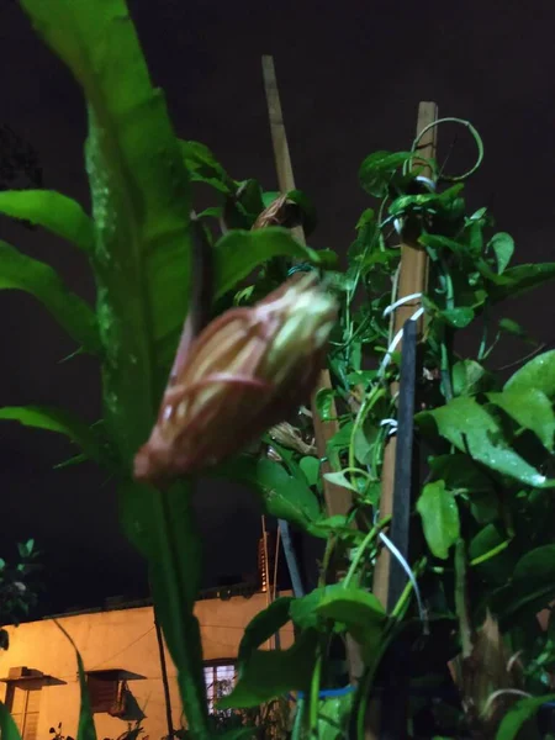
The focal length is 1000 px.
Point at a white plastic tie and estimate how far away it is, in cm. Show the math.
Position in the image: (408, 574)
Edges: (381, 532), (427, 623)
Size in the image = sqrt((427 - 381)^2 + (623 - 532)^2) = 102 px
True size ≈ 14.4 cm
Distance = focal length * true size / size in the image = 1000 * 14.4 / 102 = 141.2 cm
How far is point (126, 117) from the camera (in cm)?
116.2
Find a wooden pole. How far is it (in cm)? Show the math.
Position in the image: (322, 431)
Edges: (268, 61), (357, 677)
Size in the image = sqrt((357 - 268)^2 + (677 - 61)^2) = 622 px
True size ≈ 116.1 cm
Distance = focal length * true size / size in the image = 1000 * 116.1 / 622 = 186.7 cm
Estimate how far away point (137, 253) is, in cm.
123.5
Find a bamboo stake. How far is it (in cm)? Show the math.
Position in the image: (403, 313)
Edges: (369, 738), (423, 101)
Size in the image = sqrt((423 - 369)^2 + (738 - 101)^2) = 639 px
True size ≈ 108.1 cm
Distance = focal length * true size / size in the image = 1000 * 108.1 / 639 = 169.2 cm
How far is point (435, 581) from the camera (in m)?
1.580
